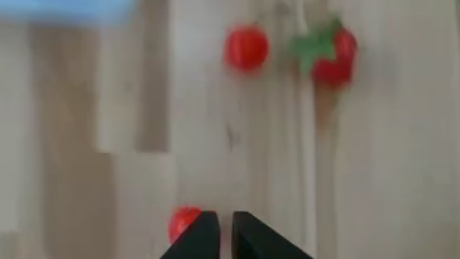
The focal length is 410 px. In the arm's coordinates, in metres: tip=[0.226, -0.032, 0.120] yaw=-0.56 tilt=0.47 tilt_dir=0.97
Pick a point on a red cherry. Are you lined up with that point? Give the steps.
Red cherry: pixel (245, 43)
Spot straight below the gripper: (207, 220)
Offset right in the image ≈ 0.022 m
Offset up in the image ≈ 0.101 m
Image right, in the arm's axes = (cos(yaw), sin(yaw)) = (cos(-0.56), sin(-0.56)) = (0.847, -0.531)
Image up, in the arm's axes = (-sin(yaw), cos(yaw)) = (0.531, 0.847)
Move = offset right × image right + offset up × image up = 0.022 × (0.847, -0.531) + 0.101 × (0.531, 0.847) = (0.072, 0.074) m
Target = tip + move = (0.226, -0.032) + (0.072, 0.074) = (0.298, 0.042) m
Distance to move = √(0.072² + 0.074²) = 0.103 m
Lined up (within 0.02 m)? 0.103 ≥ 0.02, so no
